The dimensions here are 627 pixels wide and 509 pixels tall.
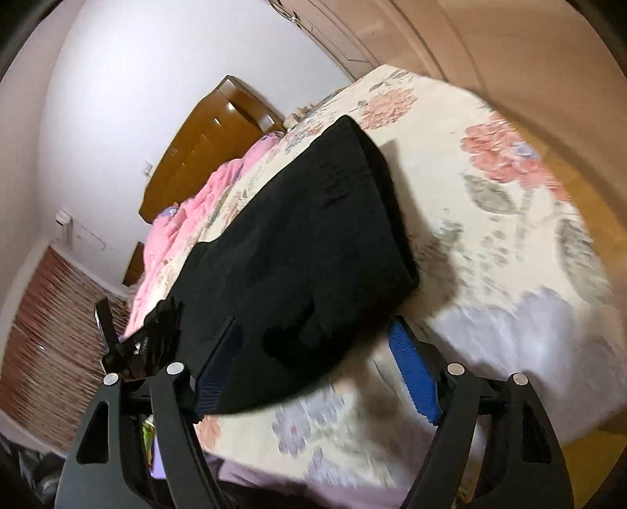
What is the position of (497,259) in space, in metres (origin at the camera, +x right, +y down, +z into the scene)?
(0.090, -0.001, 0.096)

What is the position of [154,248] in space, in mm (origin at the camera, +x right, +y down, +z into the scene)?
(-1274, -95, 1630)

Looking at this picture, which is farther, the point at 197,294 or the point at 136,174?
the point at 136,174

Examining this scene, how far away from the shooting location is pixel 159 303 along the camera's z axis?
1.249 ft

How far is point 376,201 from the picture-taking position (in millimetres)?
134

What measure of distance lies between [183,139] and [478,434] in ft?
7.130

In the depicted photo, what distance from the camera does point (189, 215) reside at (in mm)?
1519

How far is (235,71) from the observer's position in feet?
4.192

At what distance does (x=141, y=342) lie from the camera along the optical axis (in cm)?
29.9

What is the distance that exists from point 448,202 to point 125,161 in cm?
270.9

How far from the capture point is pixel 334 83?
4.532 feet

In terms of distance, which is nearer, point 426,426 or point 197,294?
point 426,426

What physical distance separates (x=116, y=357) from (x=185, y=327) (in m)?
0.135

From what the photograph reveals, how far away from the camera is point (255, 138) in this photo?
60.29 inches

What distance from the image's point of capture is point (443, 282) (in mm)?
113

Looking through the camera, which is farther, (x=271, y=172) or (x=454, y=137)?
(x=271, y=172)

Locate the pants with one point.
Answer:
(306,219)

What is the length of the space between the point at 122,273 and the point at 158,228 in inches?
89.73

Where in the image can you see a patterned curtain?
[51,325]
